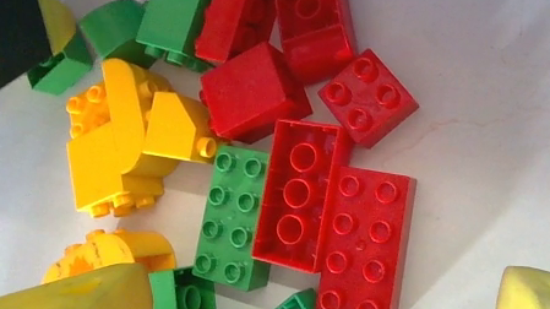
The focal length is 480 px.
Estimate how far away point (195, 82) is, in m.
0.27
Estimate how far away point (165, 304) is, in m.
0.21
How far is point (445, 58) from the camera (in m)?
0.22
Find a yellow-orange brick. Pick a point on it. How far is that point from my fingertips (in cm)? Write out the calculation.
Where the fingertips would meet: pixel (325, 288), depth ≈ 9.4 cm
Yellow-orange brick: pixel (113, 251), depth ≈ 23.0 cm
Ahead = object depth - fingertip depth = 23.0 - 9.4 = 13.6 cm
Right of the fingertips ≈ -10.0 cm
Down from the fingertips ≈ 3.2 cm
Distance = sqrt(ahead^2 + right^2 + down^2) = sqrt(13.6^2 + (-10.0)^2 + 3.2^2) = 17.2 cm
